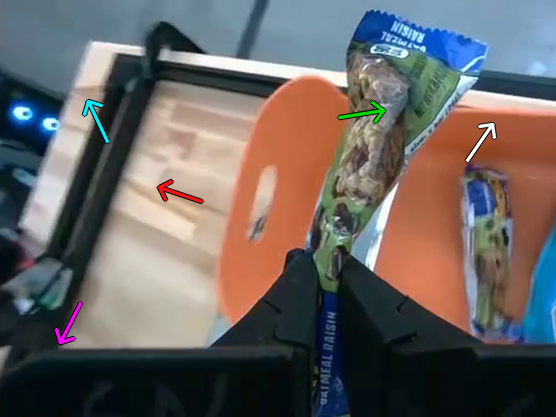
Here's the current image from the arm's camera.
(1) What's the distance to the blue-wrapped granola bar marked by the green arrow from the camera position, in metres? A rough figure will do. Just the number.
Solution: 0.10
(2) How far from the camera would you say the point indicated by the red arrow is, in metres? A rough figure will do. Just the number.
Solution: 0.48
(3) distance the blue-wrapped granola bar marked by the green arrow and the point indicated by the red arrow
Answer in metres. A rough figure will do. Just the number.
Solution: 0.42
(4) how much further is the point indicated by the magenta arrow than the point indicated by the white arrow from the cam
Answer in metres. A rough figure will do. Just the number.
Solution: 0.27
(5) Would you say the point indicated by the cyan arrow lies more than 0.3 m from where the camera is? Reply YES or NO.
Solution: YES
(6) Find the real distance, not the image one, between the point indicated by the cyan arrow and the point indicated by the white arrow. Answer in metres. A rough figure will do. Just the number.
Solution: 0.54
